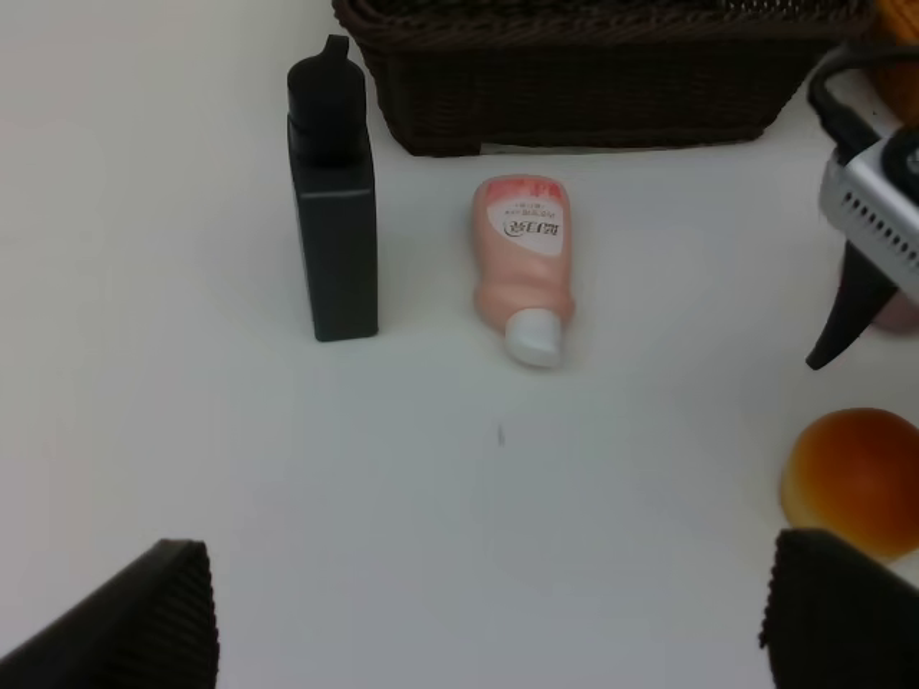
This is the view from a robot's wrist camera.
(1) Say whether the dark basket at (470, 72) is less than 900 mm from the pincer tips.
Solution: yes
(2) Which direction and how far sideways to align the fingertips with the bottle at (521, 211)? Roughly is fine.
Solution: 28 mm to the right
(3) How far is it, along the gripper's heading, from the fingertips to the bottle at (521, 211)? Roughly is fine.
Solution: 357 mm
